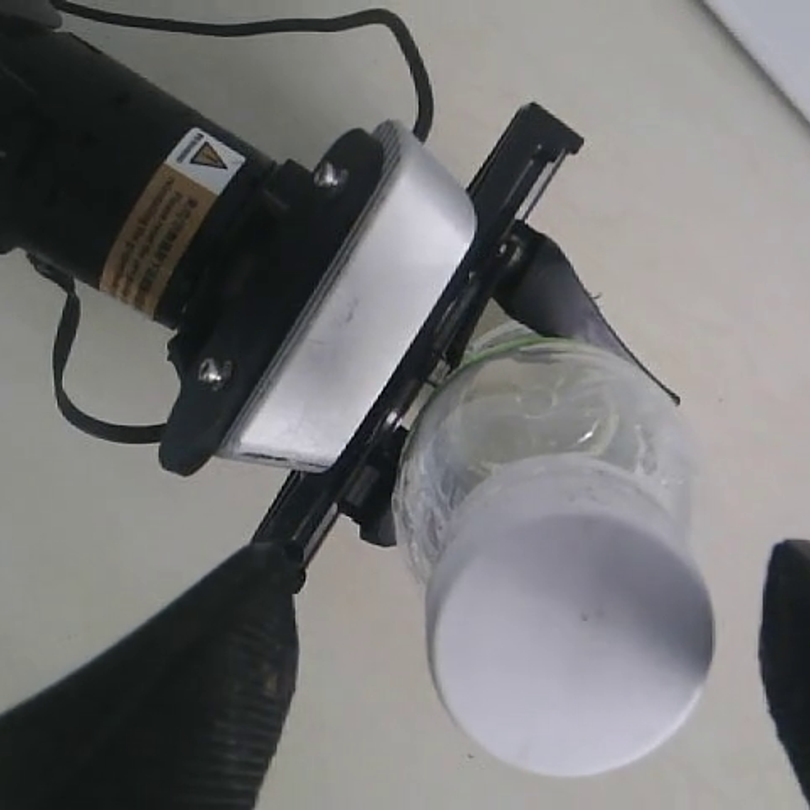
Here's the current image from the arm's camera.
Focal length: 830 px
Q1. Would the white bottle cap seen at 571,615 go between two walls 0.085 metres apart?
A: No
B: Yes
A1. B

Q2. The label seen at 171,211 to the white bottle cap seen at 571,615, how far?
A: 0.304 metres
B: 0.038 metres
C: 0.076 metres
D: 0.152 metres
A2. D

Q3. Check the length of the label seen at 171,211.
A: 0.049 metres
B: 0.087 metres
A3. A

